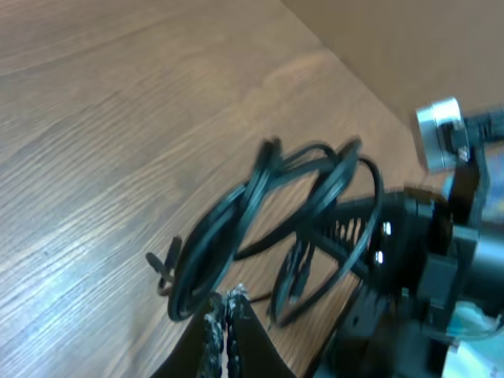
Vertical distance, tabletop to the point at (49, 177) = 0.0 cm
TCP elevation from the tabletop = 35.5 cm
